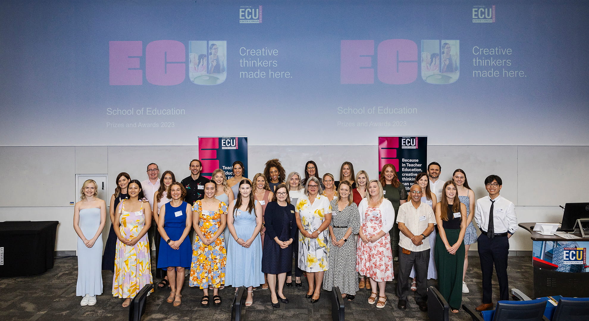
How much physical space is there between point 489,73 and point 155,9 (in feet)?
21.7

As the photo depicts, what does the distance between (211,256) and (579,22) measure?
7.96 metres

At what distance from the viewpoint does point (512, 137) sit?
21.1ft

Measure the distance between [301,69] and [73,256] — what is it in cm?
575

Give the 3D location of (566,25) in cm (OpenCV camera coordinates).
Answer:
(527, -262, 638)

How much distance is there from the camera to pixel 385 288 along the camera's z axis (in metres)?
4.84

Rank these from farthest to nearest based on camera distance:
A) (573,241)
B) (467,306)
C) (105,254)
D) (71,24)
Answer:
(71,24) > (105,254) > (573,241) > (467,306)

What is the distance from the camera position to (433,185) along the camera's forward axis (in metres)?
5.11

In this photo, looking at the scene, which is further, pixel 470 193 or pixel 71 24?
pixel 71 24

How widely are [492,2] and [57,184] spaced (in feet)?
29.9

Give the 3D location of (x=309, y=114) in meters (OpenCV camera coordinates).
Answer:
(0.29, -0.91, 6.45)

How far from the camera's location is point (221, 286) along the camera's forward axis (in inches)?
190

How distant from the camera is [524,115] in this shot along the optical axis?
6418 millimetres

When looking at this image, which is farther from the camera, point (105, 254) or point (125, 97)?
point (125, 97)

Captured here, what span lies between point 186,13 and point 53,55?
2705 mm

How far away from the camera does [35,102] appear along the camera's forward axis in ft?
20.9

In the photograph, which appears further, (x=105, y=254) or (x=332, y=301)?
(x=105, y=254)

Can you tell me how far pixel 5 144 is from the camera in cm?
637

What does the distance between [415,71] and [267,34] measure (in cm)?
298

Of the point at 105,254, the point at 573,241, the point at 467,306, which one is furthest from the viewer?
the point at 105,254

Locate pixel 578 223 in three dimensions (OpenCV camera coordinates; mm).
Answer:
(3643, 810, 4215)

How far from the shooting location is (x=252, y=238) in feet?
13.4

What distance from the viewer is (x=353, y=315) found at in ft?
12.9
